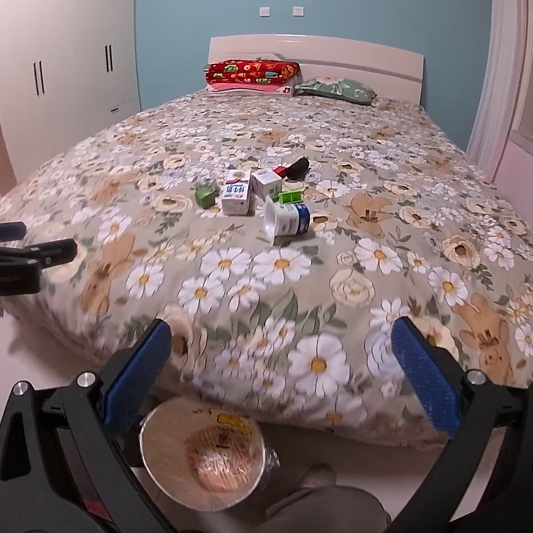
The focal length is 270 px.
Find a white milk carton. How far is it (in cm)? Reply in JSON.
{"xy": [236, 191], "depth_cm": 51.7}
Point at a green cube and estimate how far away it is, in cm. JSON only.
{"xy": [206, 195], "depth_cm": 52.3}
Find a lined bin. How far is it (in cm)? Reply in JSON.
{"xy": [202, 455], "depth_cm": 56.7}
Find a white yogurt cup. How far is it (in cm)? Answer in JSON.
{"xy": [284, 219], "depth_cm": 42.0}
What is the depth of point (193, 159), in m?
0.720
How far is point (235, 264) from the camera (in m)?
0.393
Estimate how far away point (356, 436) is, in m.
0.337
